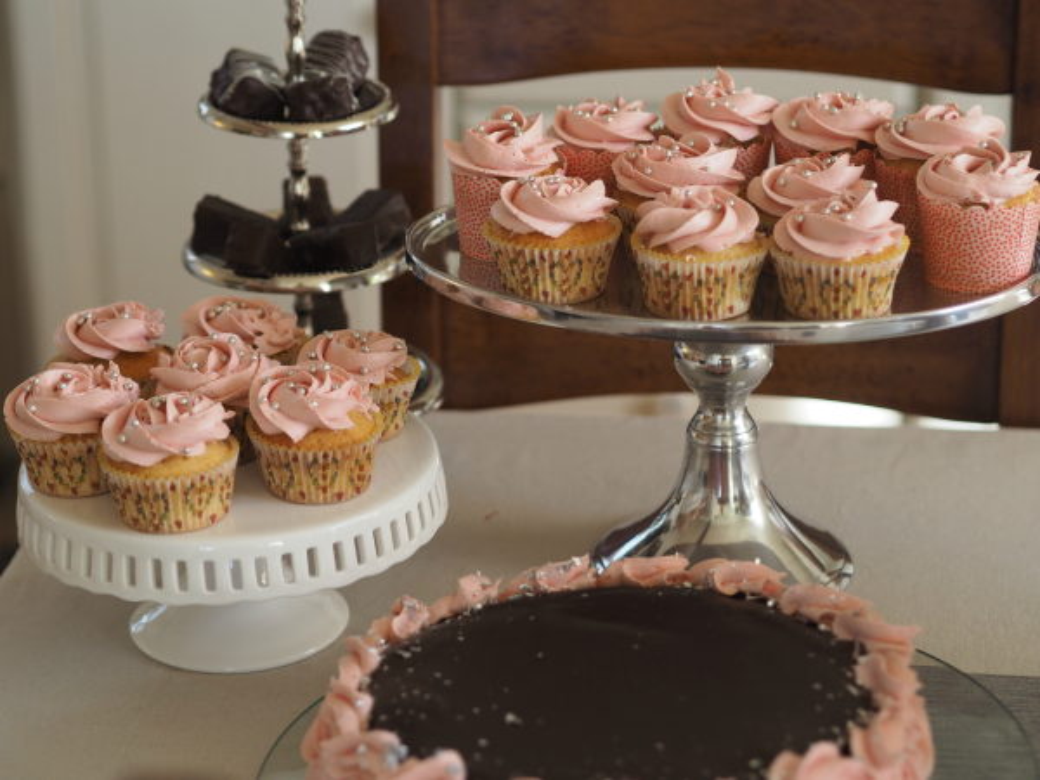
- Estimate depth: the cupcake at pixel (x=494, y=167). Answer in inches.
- The depth is 37.2 in.
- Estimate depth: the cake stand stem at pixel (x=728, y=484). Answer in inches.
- The depth is 37.7 in.
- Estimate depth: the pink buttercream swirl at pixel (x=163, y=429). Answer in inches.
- The depth is 32.8 in.
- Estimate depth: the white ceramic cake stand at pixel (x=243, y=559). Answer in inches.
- The depth is 32.5 in.
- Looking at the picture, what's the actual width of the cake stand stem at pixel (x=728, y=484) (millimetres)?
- Roughly 117 mm.
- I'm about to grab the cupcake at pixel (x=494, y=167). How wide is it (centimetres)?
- 6.0 cm or so.
